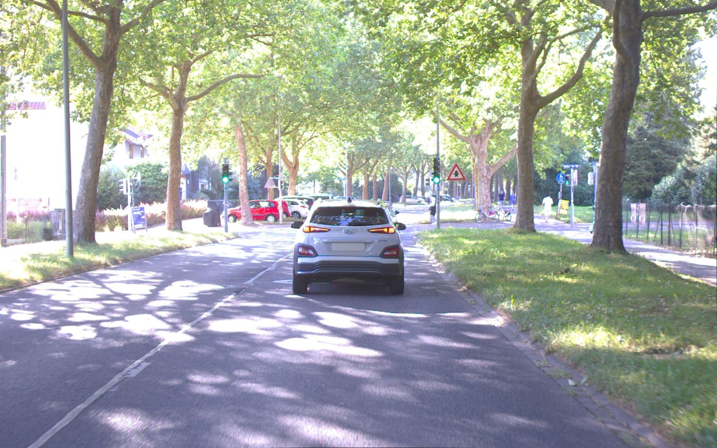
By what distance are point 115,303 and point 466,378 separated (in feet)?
28.5

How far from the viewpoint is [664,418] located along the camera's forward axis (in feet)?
27.3

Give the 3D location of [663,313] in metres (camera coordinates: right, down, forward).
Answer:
(3.69, 1.12, 15.39)

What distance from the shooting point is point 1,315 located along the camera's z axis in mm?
16624

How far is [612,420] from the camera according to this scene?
9041 mm

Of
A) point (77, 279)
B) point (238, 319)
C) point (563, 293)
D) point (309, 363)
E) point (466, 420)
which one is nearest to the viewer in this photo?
point (466, 420)

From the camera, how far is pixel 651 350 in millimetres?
11988

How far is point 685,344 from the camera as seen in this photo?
12050 millimetres

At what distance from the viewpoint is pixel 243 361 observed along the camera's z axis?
1199cm

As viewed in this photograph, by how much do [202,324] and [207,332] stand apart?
1.04m

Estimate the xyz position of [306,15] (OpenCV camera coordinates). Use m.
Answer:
(-2.00, -8.14, 51.44)

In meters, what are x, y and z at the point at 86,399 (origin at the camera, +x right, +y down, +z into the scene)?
(-2.03, 1.35, 9.66)

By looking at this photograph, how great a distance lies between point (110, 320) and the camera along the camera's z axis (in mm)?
15915

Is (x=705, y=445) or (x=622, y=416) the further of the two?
(x=622, y=416)

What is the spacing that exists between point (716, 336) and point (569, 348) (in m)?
1.41

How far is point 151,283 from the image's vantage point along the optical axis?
76.3 ft

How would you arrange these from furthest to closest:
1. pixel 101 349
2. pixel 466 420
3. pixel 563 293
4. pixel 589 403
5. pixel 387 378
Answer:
pixel 563 293
pixel 101 349
pixel 387 378
pixel 589 403
pixel 466 420

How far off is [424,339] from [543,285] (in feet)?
19.6

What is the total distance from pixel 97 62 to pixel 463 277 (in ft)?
71.1

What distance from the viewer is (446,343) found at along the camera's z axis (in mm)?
13801

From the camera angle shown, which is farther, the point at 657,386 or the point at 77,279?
the point at 77,279

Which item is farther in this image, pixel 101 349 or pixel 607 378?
pixel 101 349

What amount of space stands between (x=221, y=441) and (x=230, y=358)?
406cm
